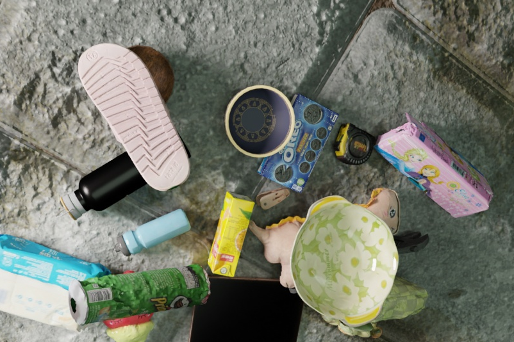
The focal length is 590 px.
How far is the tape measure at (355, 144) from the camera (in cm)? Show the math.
Edge pixels: (360, 128), (345, 163)
Actual size across the line of sight ≈ 6.6 cm
Size in pixels = √((360 − 345)² + (163 − 128)²) = 38 px
Distance = focal length × actual size / size in pixels = 590 × 6.6 / 38 = 102.5 cm
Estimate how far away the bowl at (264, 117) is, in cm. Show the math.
Edge pixels: (259, 84), (259, 158)
Actual size across the line of sight ≈ 11.9 cm
Size in pixels = 158 − 84 = 74 px
Distance = focal length × actual size / size in pixels = 590 × 11.9 / 74 = 94.9 cm
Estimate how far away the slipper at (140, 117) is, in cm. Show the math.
Edge pixels: (93, 45), (182, 183)
Actual size across the line of sight ≈ 24.6 cm
Size in pixels = √((182 − 93)² + (183 − 45)²) = 164 px
Distance = focal length × actual size / size in pixels = 590 × 24.6 / 164 = 88.5 cm
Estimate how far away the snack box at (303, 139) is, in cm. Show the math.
Edge pixels: (317, 102), (278, 183)
Actual size across the line of sight ≈ 15.3 cm
Size in pixels = √((317 − 278)² + (183 − 102)²) = 90 px
Distance = focal length × actual size / size in pixels = 590 × 15.3 / 90 = 100.3 cm
